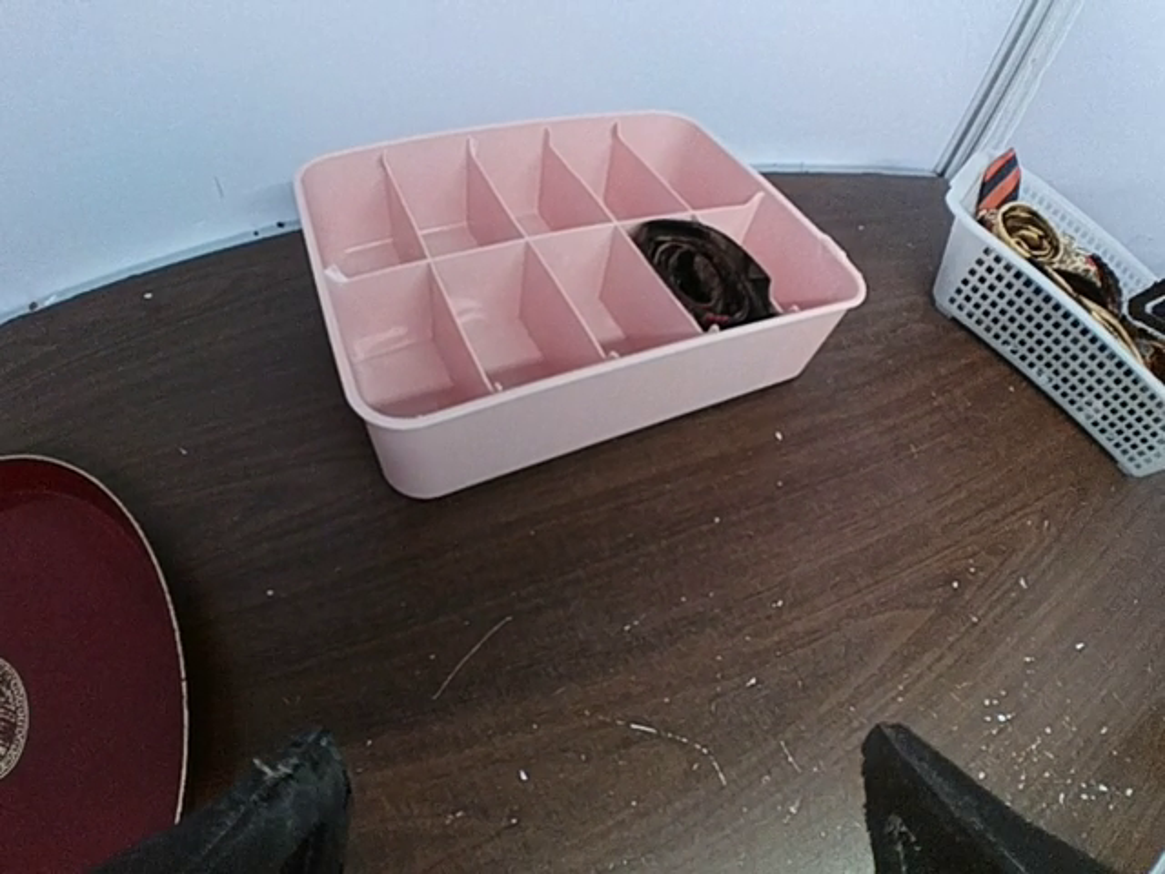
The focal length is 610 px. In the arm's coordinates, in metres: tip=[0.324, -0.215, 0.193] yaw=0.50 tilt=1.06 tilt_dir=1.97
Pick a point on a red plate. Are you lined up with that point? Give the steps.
Red plate: pixel (91, 650)
Going straight down, the gripper lands at: (540, 806)
Offset right in the picture ≈ -0.239 m
Offset up in the picture ≈ 0.036 m
Picture right, in the arm's axes = (cos(yaw), sin(yaw)) = (cos(0.50), sin(0.50)) = (0.878, 0.479)
Picture up, in the arm's axes = (-sin(yaw), cos(yaw)) = (-0.479, 0.878)
Move = offset right * picture right + offset up * picture up = -0.239 * (0.878, 0.479) + 0.036 * (-0.479, 0.878) = (-0.227, -0.083) m
Goal = tip + move = (0.324, -0.215) + (-0.227, -0.083) = (0.097, -0.298) m
Distance to move = sqrt((-0.227)^2 + (-0.083)^2) = 0.242 m
Lined up (within 0.02 m)? 0.242 >= 0.02, so no
